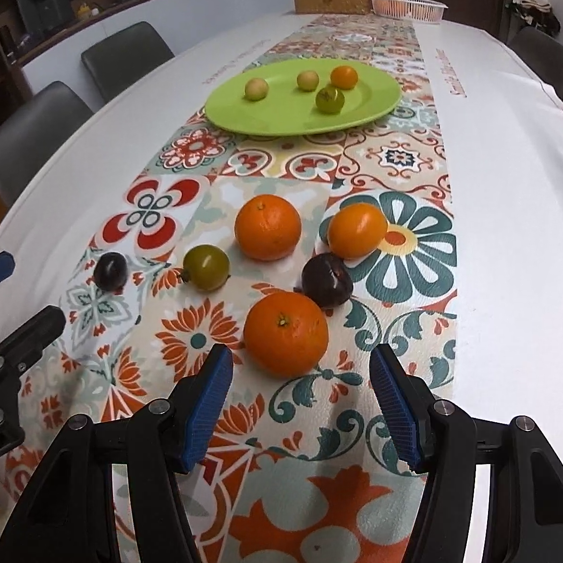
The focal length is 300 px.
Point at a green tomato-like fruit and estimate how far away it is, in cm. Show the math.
Position in the image: (204, 264)
Edge pixels: (202, 290), (209, 244)
Size in the image = sqrt((209 - 202)^2 + (290 - 244)^2) = 47 px
True size: about 2.6 cm
Distance = focal length * true size / size in the image = 300 * 2.6 / 47 = 16.6 cm
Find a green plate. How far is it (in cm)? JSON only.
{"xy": [287, 110], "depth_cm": 27.8}
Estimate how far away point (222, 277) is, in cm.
16.5
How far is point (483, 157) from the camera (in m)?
0.223
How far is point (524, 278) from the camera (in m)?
0.156
